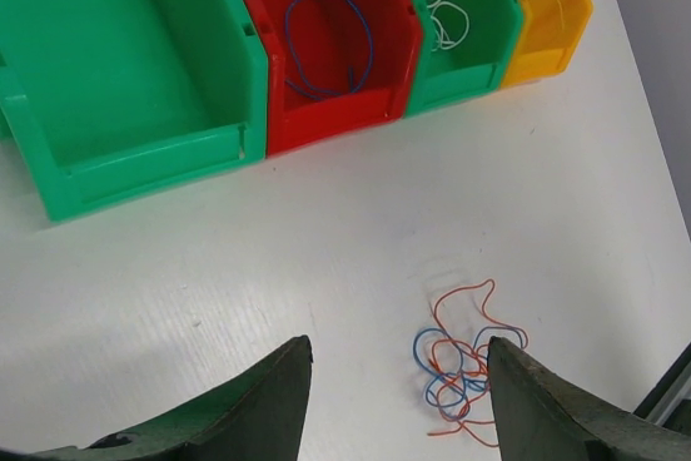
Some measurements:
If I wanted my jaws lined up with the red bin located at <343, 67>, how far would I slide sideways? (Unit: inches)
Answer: Probably 1.8 inches to the left.
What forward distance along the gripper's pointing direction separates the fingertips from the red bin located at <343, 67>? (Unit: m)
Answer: Estimated 0.287 metres.
